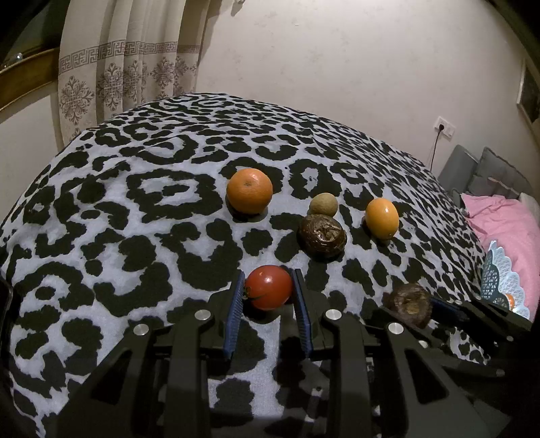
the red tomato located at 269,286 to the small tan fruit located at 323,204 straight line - 107 mm
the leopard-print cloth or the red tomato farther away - the leopard-print cloth
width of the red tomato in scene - 27 mm
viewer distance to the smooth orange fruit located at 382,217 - 185 mm
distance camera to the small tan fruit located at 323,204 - 187 mm
